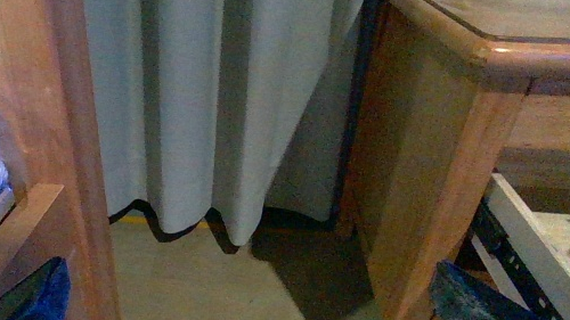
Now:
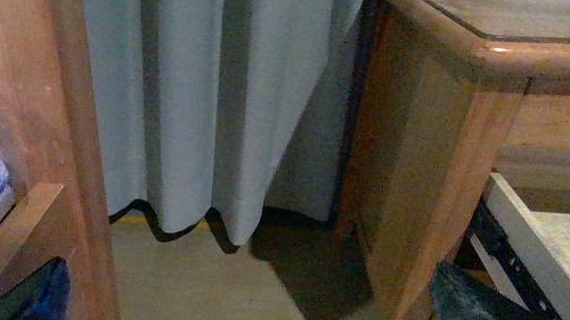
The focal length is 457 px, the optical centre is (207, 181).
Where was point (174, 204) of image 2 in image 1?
[174, 204]
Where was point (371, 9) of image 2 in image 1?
[371, 9]
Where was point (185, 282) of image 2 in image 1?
[185, 283]
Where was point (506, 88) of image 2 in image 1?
[507, 88]
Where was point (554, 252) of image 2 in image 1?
[554, 250]
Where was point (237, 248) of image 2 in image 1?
[237, 249]
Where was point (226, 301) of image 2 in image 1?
[226, 301]
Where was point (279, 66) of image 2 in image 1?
[280, 66]
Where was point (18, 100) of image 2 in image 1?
[18, 101]
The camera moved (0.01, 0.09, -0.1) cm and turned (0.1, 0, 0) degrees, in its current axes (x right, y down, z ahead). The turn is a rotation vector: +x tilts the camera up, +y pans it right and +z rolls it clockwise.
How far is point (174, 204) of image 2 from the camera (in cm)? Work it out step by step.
Match in image 1: (174, 204)
Lens distortion: small
Corrected for the turn = (174, 204) rotated by (-0.1, 0, 0) degrees = (174, 205)
Parallax in y = 205 − 204 = 1 px, too small to triangulate
Depth ≈ 88.1 cm
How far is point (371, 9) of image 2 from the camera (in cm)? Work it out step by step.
Match in image 1: (371, 9)
Lens distortion: small
Corrected for the turn = (371, 9) rotated by (-0.1, 0, 0) degrees = (371, 10)
Parallax in y = 10 − 9 = 1 px, too small to triangulate
Depth ≈ 71.2 cm
